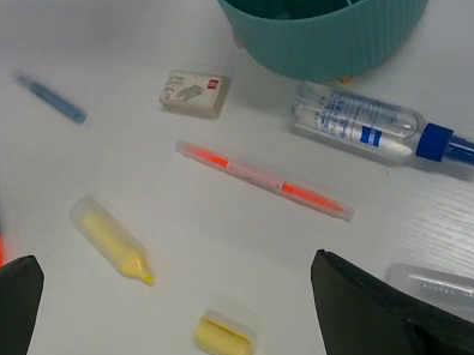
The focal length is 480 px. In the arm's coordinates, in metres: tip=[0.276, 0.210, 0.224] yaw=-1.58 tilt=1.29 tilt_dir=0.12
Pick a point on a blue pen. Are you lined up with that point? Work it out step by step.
Blue pen: at (47, 95)
Where the gripper would land, going straight down: (303, 335)
Offset right in the picture ~ -0.229 m
Offset up in the picture ~ 0.245 m
Picture right, in the arm's axes = (cos(yaw), sin(yaw)) = (cos(-1.58), sin(-1.58)) = (-0.009, -1.000)
Picture up, in the arm's axes = (-sin(yaw), cos(yaw)) = (1.000, -0.009)
Move = offset right * picture right + offset up * picture up = -0.229 * (-0.009, -1.000) + 0.245 * (1.000, -0.009) = (0.247, 0.227) m
New position = tip + move = (0.276, 0.210) + (0.247, 0.227) = (0.523, 0.437) m
Length of the move = sqrt(0.247**2 + 0.227**2) = 0.335 m
Lined up (within 0.02 m)? 0.335 >= 0.02, so no
